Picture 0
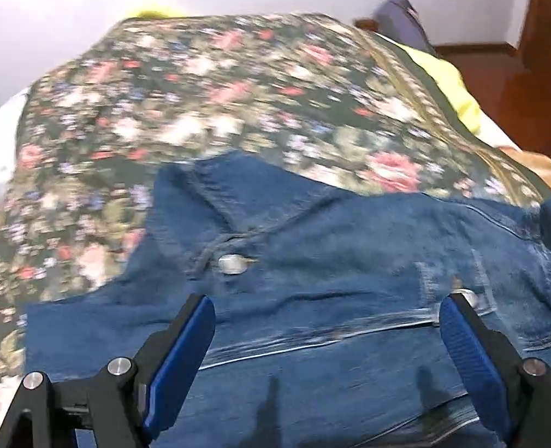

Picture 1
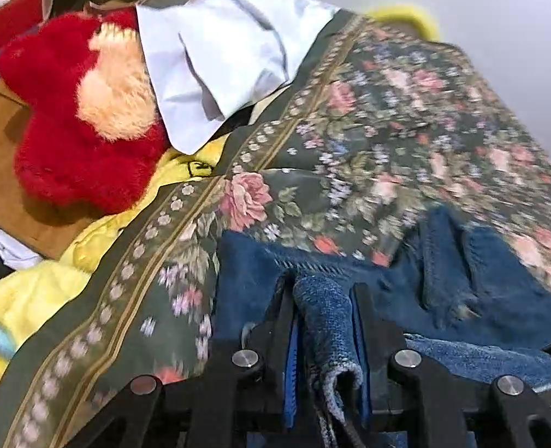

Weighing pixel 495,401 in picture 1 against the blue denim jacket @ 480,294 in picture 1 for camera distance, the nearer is pixel 495,401 in picture 1.
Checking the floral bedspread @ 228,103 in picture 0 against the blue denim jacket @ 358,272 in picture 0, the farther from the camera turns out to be the floral bedspread.
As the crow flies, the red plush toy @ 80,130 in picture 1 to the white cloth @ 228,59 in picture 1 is 21.9 cm.
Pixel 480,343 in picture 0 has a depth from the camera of 7.5 cm.
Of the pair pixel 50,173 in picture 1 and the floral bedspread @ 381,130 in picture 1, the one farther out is the floral bedspread @ 381,130 in picture 1.
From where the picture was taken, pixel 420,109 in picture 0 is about 38.9 cm away.
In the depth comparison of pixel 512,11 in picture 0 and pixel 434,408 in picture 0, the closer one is pixel 434,408 in picture 0.
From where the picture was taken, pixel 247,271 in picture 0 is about 27.4 cm away.
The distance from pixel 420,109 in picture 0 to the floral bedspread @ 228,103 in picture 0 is 24.3 cm.
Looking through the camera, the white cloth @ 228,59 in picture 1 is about 41.0 cm away.
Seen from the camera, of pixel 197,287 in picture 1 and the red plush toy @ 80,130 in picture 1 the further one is the red plush toy @ 80,130 in picture 1.
